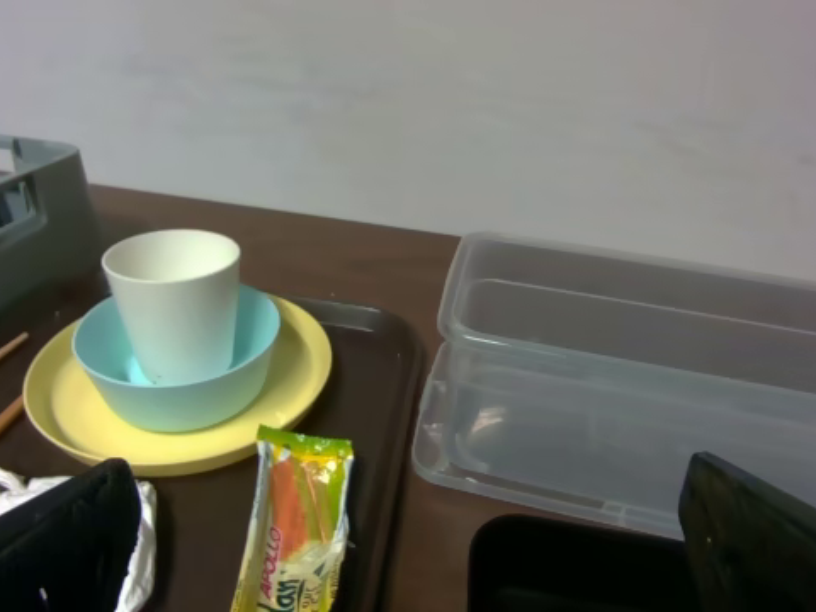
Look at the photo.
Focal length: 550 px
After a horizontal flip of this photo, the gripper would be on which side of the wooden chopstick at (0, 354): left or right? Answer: Left.
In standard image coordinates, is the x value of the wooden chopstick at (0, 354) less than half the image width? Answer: Yes.
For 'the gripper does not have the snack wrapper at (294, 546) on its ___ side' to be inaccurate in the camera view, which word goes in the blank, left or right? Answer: Left.
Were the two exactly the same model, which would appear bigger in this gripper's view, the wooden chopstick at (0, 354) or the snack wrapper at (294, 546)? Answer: The snack wrapper.
